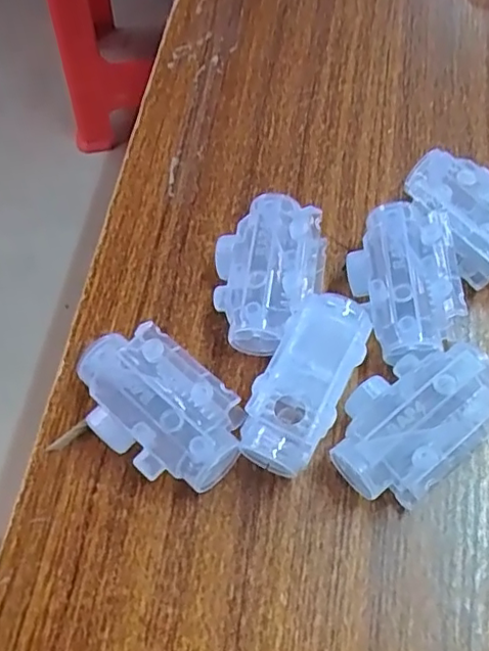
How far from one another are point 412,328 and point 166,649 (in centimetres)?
15.0

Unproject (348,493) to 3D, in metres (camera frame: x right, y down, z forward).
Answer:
(0.041, 0.066, 0.235)

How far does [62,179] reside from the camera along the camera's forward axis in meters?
1.155

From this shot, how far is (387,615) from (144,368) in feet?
0.420

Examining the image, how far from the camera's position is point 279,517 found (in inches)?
9.14

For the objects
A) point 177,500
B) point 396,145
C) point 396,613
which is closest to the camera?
point 396,613

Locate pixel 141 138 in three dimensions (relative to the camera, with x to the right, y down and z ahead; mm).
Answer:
(-52, -95, 314)

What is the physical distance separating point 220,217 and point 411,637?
196mm

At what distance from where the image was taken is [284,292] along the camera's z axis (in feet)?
0.795

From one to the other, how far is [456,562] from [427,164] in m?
0.171

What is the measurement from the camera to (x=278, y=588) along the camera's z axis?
22.1cm

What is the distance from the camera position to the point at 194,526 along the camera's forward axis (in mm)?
232

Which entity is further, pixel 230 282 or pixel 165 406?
pixel 230 282

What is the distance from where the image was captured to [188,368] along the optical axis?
0.751ft

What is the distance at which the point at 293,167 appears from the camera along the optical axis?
0.307 m

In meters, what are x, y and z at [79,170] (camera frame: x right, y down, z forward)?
(-0.302, -0.284, 1.131)

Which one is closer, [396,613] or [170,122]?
[396,613]

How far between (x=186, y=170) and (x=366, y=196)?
9.0 cm

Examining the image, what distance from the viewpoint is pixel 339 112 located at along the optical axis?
1.045 feet

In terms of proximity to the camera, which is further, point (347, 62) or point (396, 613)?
point (347, 62)

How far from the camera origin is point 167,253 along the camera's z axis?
28.5 centimetres

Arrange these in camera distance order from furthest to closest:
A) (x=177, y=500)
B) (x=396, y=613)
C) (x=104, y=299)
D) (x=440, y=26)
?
(x=440, y=26), (x=104, y=299), (x=177, y=500), (x=396, y=613)

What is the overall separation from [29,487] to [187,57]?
238 mm
